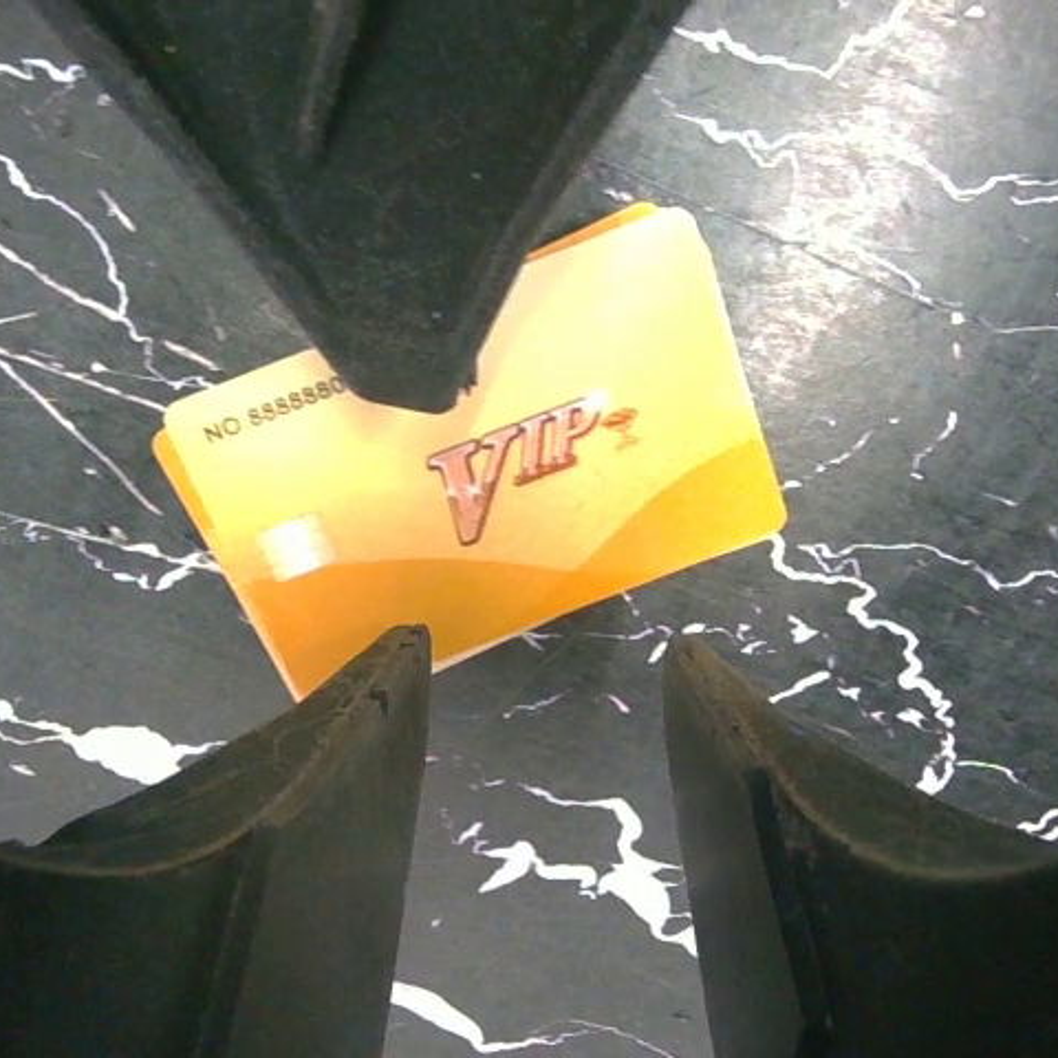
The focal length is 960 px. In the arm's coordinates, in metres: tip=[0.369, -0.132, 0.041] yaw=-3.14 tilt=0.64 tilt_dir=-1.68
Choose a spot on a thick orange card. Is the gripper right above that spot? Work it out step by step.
Thick orange card: at (466, 519)
Where the gripper would land: (536, 633)
Gap right in the image: about -0.011 m
Gap up in the image: about 0.020 m
Image right, in the arm's axes = (cos(yaw), sin(yaw)) = (cos(-3.14), sin(-3.14)) = (-1.000, -0.002)
Image up, in the arm's axes = (-sin(yaw), cos(yaw)) = (0.002, -1.000)
Move = gap right * image right + gap up * image up = -0.011 * (-1.000, -0.002) + 0.020 * (0.002, -1.000) = (0.011, -0.020) m
New position = tip + move = (0.369, -0.132) + (0.011, -0.020) = (0.380, -0.152) m
Length of the move = sqrt(0.011^2 + (-0.020)^2) = 0.023 m
Lined up (within 0.02 m)? 0.023 >= 0.02, so no
